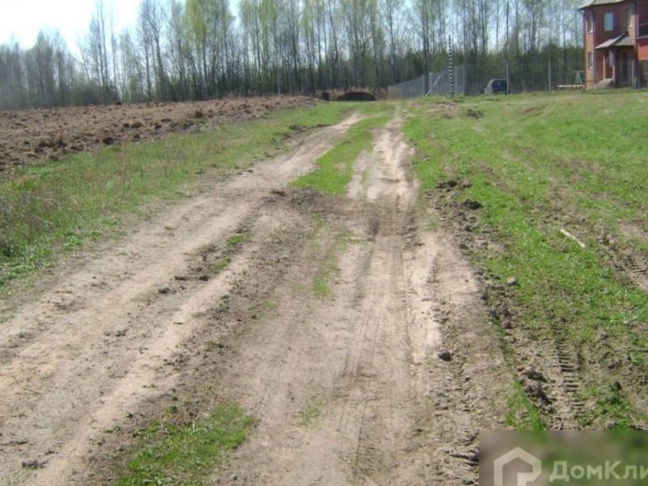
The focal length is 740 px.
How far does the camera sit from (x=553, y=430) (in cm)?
533

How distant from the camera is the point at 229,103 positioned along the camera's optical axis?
129 feet

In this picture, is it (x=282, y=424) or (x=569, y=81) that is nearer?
(x=282, y=424)

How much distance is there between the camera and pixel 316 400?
6149mm

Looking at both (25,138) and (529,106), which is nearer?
(25,138)

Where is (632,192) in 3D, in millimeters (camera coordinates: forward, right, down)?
(12419, 5197, -858)

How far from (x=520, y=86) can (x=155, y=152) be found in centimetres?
4975

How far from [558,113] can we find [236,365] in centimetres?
2116

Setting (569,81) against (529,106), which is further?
(569,81)

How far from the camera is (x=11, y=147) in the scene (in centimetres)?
2117

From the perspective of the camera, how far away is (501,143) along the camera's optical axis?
1949 cm

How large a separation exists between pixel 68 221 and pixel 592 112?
59.7 ft

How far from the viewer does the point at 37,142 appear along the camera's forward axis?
2199 cm

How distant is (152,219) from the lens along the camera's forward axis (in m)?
12.2

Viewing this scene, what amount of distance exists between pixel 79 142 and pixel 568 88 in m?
39.6

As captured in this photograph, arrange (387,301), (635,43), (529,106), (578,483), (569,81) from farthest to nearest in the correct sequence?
1. (569,81)
2. (635,43)
3. (529,106)
4. (387,301)
5. (578,483)

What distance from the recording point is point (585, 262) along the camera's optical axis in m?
9.20

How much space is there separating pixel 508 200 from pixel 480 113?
692 inches

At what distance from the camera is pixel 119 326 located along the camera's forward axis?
7757mm

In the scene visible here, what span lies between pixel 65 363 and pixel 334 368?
99.5 inches

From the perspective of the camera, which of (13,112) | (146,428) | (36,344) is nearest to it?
(146,428)

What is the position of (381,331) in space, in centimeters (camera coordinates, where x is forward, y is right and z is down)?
(773, 61, 93)

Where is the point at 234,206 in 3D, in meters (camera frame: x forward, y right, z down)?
(13.51, -1.64, -0.67)
